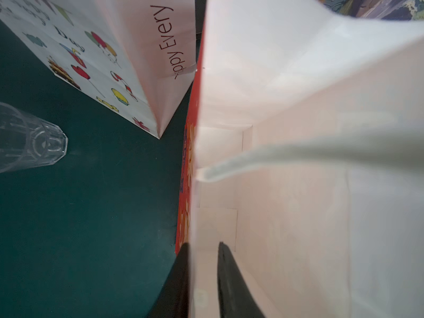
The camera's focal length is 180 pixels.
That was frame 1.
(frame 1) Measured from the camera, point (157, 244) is 31.4 cm away.
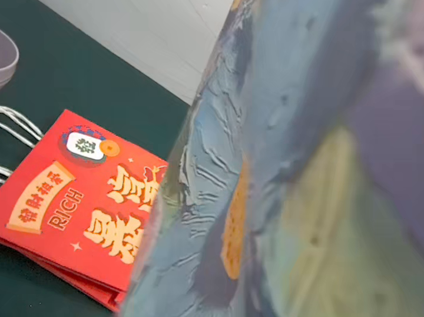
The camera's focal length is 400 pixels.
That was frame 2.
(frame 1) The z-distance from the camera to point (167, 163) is 31.8 cm.
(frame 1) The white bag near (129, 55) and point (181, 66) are 15.1 cm apart.
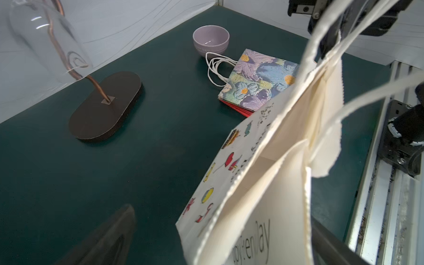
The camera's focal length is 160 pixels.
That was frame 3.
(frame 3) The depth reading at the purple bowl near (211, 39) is 52.0 cm.
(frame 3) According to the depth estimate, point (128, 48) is 53.7 cm from the camera.
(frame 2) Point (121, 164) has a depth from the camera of 50.8 cm.
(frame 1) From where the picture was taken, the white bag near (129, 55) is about 11.6 cm away.
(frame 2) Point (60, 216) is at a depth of 41.7 cm.
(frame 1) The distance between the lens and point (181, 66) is 25.4 cm.
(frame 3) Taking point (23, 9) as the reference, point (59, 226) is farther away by 9.5 cm.
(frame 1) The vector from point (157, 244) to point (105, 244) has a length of 8.7 cm.
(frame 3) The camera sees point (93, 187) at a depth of 31.4 cm.
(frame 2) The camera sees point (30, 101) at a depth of 54.8 cm.
